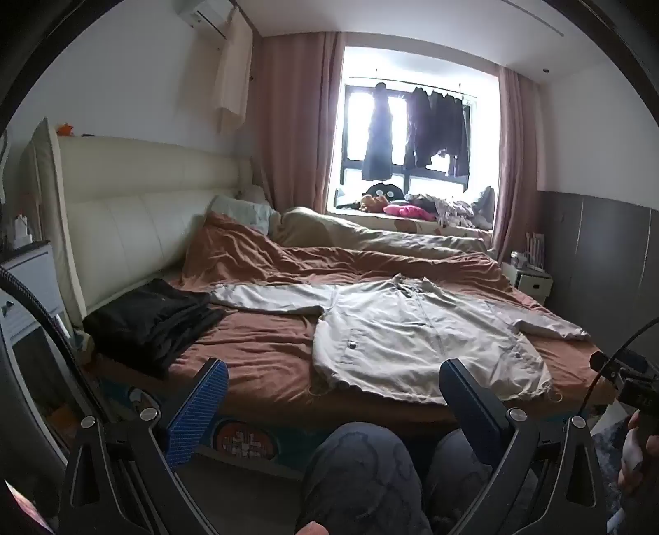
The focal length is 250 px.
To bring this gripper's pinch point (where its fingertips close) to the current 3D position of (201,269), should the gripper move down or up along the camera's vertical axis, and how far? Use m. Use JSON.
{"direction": "up", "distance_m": 0.104}

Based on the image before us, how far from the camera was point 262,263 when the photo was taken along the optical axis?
110.5cm

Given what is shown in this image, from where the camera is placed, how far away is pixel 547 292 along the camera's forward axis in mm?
1500

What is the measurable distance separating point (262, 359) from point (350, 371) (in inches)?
7.47

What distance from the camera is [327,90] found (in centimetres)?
154.4

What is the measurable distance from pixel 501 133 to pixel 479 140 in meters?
0.544

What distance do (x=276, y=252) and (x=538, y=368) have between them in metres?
1.117

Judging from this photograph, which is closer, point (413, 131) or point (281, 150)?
point (281, 150)

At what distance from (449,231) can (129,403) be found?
226.0 centimetres

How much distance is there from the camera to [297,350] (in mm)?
564

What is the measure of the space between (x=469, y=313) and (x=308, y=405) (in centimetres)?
64.3

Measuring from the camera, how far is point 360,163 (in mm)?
2473

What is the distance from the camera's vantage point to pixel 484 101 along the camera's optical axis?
1680 millimetres

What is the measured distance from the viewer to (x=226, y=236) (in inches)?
43.68

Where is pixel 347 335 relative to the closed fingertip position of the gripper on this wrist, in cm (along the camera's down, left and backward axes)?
(9.4, -4.5, -51.7)

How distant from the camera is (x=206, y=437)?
46.7 cm

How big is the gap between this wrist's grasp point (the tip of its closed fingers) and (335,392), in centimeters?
35.1

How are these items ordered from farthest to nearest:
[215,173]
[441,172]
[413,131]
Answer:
[441,172]
[413,131]
[215,173]

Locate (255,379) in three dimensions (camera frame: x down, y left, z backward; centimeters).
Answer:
(18.2, 14.5, -45.4)

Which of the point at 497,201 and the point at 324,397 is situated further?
the point at 497,201

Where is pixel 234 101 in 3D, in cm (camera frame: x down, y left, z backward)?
(-121.1, 62.8, -126.3)

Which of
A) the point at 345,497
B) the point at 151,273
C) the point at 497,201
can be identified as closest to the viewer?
the point at 345,497

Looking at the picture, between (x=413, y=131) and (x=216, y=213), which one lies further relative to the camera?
(x=413, y=131)

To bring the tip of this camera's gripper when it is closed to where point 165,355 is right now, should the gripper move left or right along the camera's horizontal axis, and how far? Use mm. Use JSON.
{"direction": "left", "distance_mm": 339}

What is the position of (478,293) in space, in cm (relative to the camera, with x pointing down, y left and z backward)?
(3.4, -66.7, -100.6)

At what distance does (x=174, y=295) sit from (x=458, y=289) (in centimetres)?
109.3

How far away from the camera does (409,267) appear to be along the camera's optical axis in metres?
1.194
